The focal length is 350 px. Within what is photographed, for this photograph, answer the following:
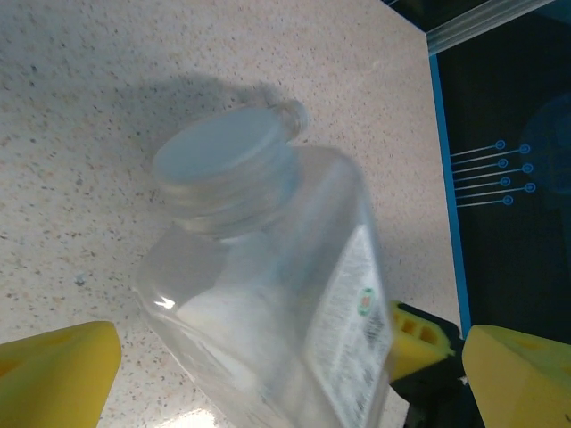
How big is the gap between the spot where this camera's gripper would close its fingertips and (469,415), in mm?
149

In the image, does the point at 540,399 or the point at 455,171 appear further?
the point at 455,171

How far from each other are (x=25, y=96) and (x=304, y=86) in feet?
0.973

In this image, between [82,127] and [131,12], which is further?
[131,12]

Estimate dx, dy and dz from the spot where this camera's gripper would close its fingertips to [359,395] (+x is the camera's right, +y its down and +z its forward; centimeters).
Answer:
(3.1, 4.5, 5.6)

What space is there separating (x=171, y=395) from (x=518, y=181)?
2.250 ft

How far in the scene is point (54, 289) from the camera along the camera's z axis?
0.236 metres

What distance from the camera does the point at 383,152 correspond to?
54.6 cm

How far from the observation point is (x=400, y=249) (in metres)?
0.546

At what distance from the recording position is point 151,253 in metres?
0.278

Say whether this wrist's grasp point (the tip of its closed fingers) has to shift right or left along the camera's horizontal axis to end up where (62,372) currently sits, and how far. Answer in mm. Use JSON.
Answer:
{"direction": "left", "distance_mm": 48}

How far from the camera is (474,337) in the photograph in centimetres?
8.8

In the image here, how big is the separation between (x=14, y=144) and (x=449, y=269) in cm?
66.9

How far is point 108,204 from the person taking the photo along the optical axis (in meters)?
0.266

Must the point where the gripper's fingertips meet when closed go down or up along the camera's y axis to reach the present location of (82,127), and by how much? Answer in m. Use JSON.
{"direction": "up", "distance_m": 0.099}

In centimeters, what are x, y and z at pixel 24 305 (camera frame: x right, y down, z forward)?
(-17.0, 6.0, 22.4)

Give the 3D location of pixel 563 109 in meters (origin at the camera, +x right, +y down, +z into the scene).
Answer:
(0.488, -0.183, 0.603)

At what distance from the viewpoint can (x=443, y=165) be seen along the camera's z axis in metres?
0.712

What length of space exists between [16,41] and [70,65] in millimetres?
33

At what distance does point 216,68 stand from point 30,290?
0.252m

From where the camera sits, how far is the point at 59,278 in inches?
9.40

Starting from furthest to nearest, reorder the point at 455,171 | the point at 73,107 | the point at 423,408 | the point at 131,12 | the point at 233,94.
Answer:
the point at 455,171, the point at 233,94, the point at 131,12, the point at 73,107, the point at 423,408

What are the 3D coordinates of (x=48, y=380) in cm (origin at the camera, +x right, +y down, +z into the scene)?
(-4.7, 3.3, 6.8)

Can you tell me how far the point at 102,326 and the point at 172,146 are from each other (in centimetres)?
22.9

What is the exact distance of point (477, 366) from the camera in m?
0.087

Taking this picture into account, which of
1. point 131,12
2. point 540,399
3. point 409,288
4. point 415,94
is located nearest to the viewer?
point 540,399

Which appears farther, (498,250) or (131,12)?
(498,250)
